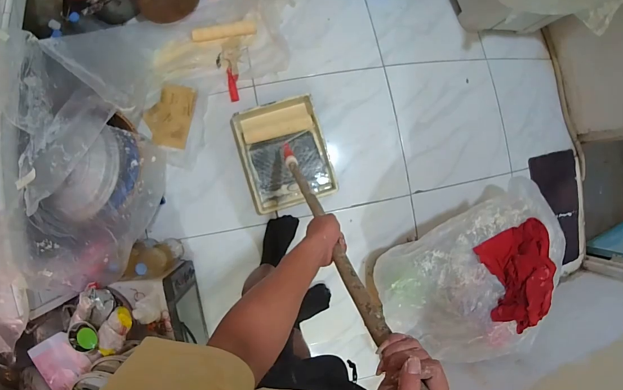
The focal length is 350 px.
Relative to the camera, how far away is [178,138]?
1154 mm

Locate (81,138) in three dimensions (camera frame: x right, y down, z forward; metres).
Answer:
(-0.593, -0.144, 0.747)

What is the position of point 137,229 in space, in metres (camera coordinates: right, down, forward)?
(-0.474, 0.095, 0.863)

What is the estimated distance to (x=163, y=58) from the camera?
1.123 m

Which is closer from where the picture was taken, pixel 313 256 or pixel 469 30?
pixel 313 256

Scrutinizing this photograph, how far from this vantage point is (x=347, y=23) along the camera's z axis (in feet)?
3.955

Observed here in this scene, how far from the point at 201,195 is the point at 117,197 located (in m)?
0.368

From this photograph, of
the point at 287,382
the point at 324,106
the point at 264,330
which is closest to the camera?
the point at 264,330

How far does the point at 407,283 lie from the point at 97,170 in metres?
0.911

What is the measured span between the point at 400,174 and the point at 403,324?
538mm

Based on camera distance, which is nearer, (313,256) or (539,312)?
(313,256)

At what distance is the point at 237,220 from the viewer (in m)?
1.180

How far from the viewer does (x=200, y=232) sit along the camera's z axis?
3.792ft

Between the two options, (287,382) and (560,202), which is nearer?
(287,382)

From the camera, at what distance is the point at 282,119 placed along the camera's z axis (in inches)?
44.80

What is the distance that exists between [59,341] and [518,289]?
1285 mm

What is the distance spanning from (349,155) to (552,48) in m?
1.143

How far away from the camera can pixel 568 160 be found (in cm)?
131.4

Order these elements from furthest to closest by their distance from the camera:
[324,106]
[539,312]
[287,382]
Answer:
1. [324,106]
2. [539,312]
3. [287,382]

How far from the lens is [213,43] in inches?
44.71

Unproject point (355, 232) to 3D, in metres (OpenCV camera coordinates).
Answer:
(0.156, 0.133, 1.222)

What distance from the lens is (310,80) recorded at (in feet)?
3.955

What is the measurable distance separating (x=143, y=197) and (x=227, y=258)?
1.323 feet
